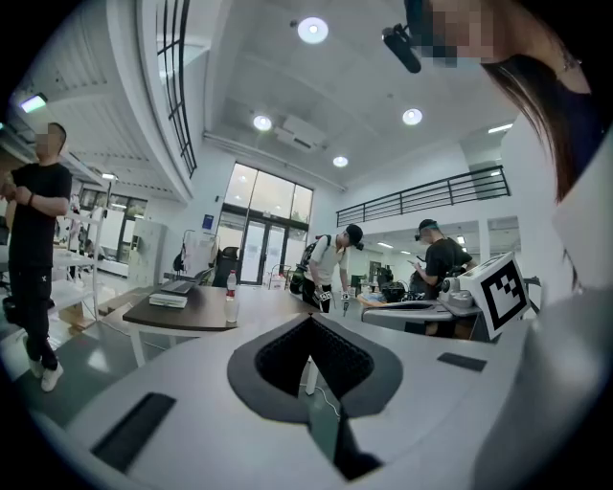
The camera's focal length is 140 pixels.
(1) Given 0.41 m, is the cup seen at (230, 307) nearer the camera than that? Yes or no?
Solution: no
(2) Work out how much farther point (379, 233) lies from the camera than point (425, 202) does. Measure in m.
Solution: 1.3
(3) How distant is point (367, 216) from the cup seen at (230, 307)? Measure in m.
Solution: 5.4
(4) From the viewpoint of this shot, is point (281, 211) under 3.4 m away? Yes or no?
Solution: no
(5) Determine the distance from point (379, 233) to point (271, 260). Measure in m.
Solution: 4.0
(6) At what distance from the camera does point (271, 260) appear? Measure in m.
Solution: 5.3
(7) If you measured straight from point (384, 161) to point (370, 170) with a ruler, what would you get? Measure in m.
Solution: 0.8
